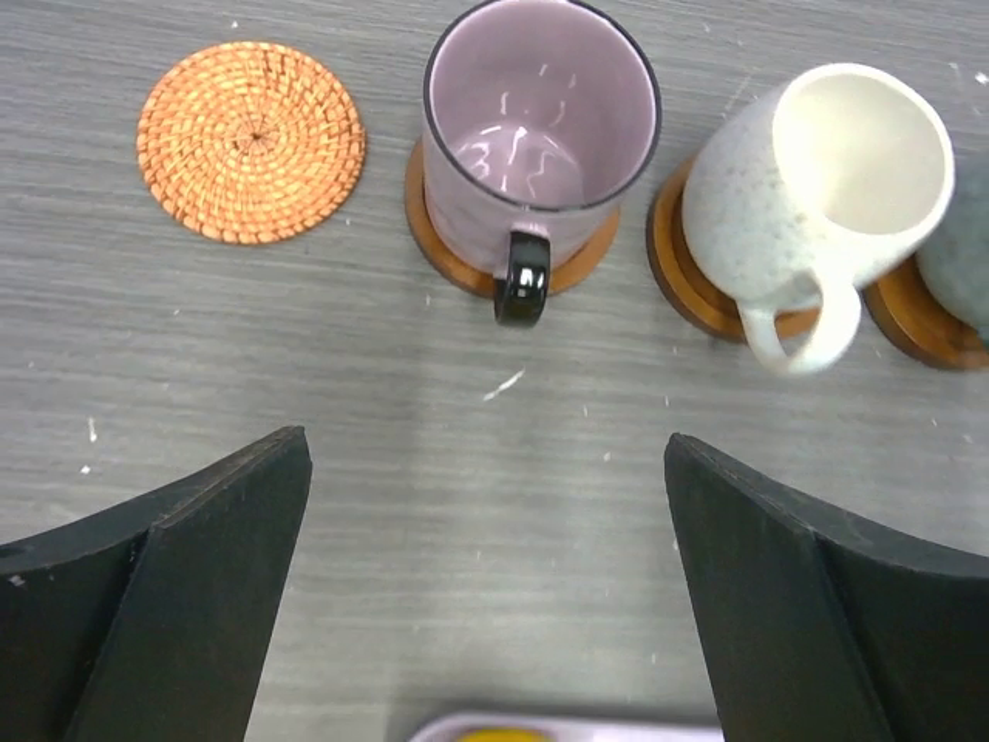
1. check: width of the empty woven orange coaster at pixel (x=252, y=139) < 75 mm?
no
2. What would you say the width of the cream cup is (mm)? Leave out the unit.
91
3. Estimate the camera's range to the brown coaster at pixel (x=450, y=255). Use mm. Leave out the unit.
290
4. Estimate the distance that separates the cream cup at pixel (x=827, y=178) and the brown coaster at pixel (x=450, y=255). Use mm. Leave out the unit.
176
